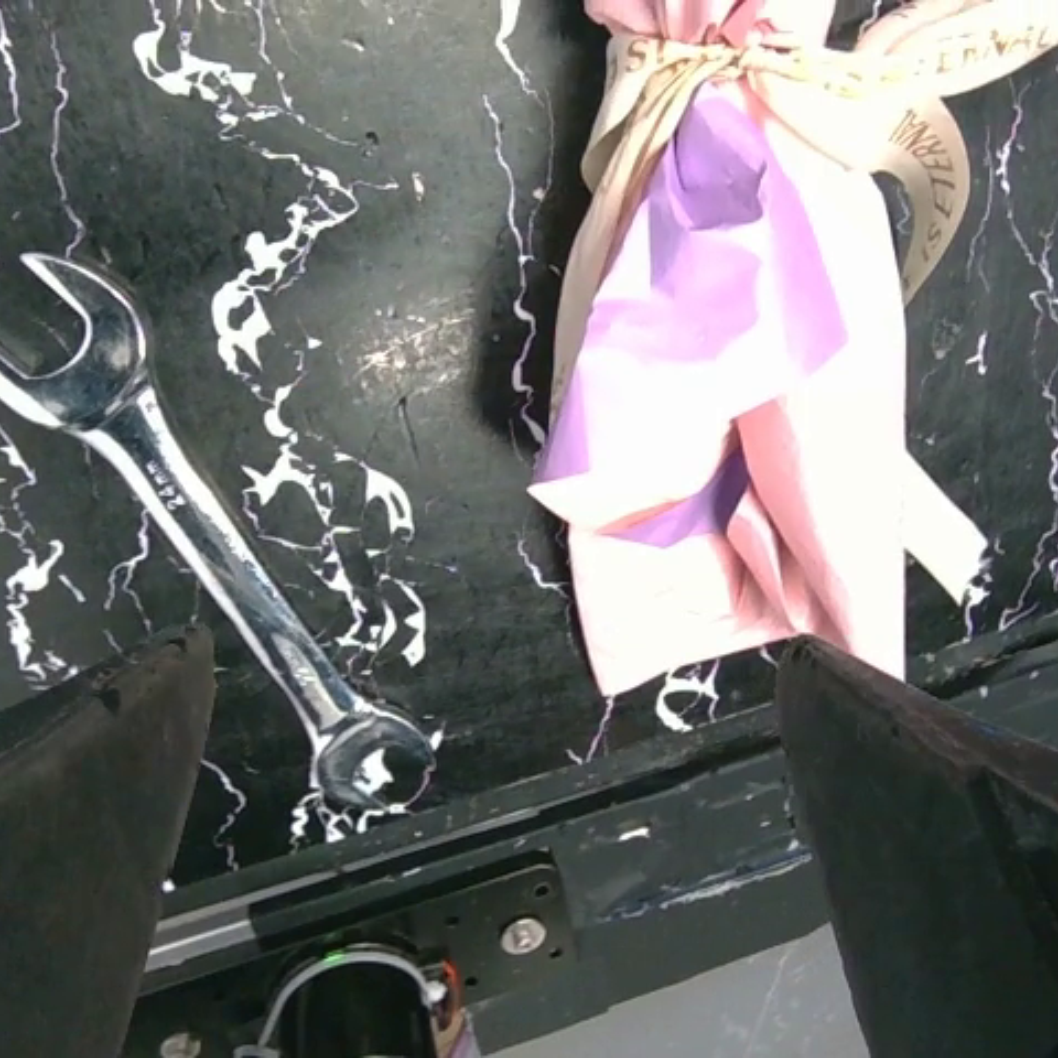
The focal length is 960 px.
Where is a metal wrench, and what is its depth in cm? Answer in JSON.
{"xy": [91, 397], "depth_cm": 28.4}
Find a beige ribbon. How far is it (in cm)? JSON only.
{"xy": [856, 100], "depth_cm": 24.5}
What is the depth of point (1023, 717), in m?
0.449
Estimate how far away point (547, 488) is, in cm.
27.4
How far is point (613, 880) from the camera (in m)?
0.427
